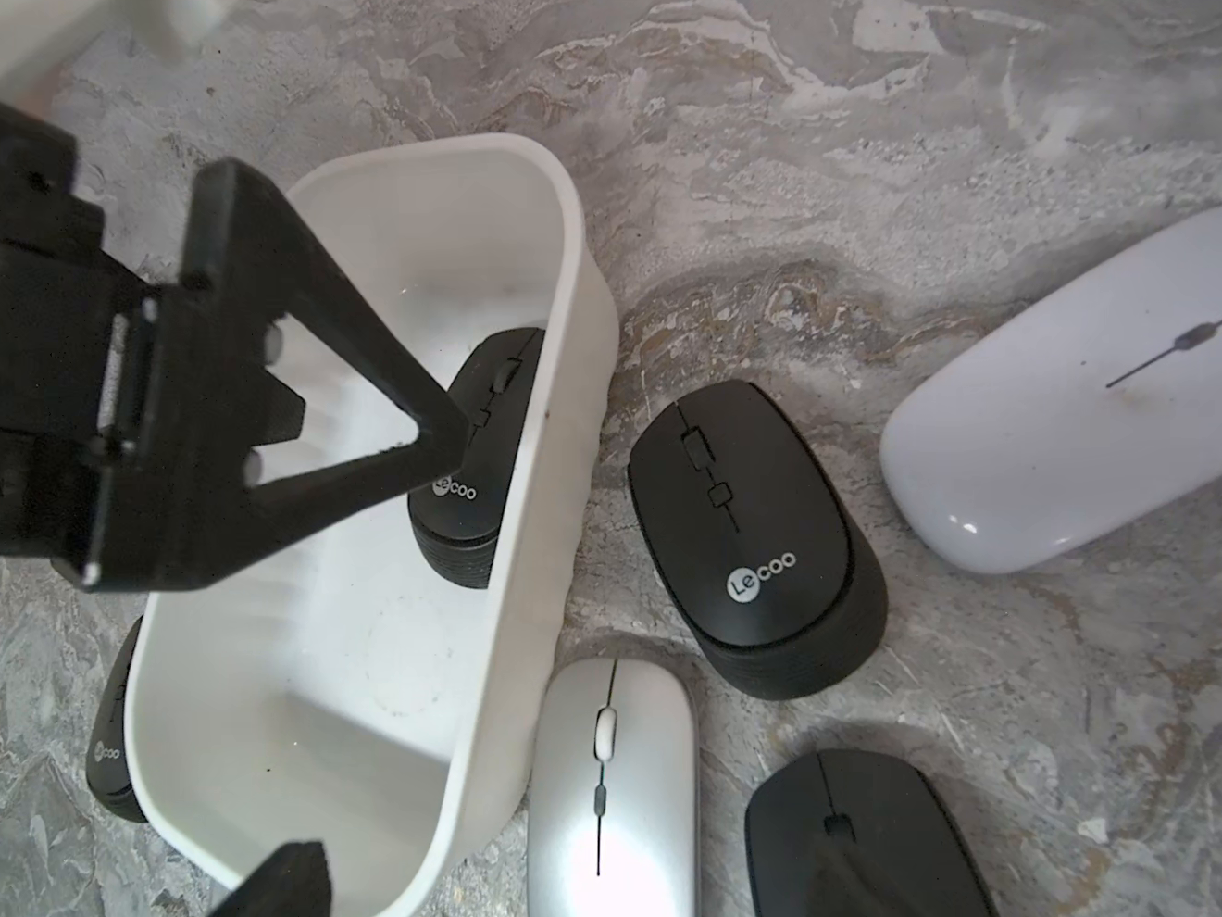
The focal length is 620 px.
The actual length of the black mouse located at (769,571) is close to 9.8 cm.
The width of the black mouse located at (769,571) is 5.6 cm.
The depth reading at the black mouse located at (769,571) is 17.8 cm.
